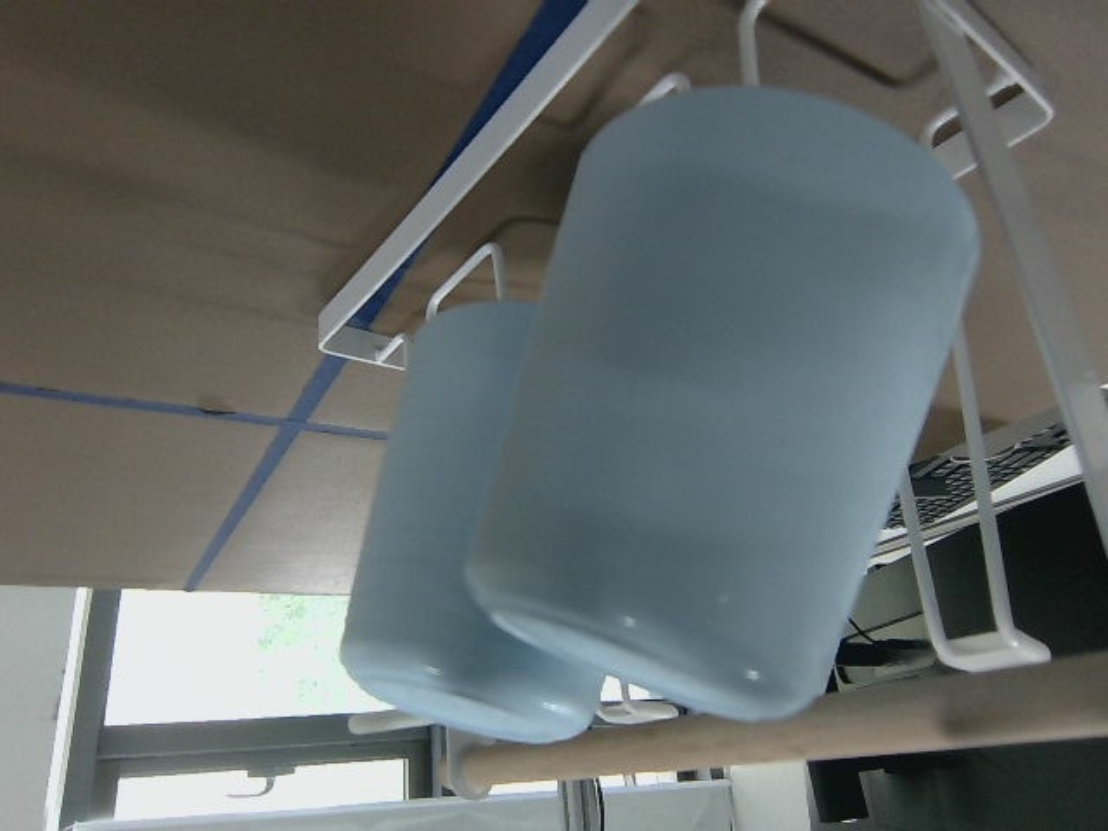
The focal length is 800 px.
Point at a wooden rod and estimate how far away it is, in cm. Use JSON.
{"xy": [1048, 702], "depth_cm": 14.1}
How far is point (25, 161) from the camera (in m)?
0.23
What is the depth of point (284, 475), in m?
0.48
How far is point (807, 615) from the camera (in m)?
0.12
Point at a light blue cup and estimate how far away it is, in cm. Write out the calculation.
Pixel: (759, 277)
Endpoints: (623, 678), (817, 98)
Apparent size = √((817 - 623)² + (678 - 98)²) = 612 px
Real size ≈ 9.3 cm
Distance from the camera = focal length × real size / apparent size = 800 × 9.3 / 612 = 12.2 cm
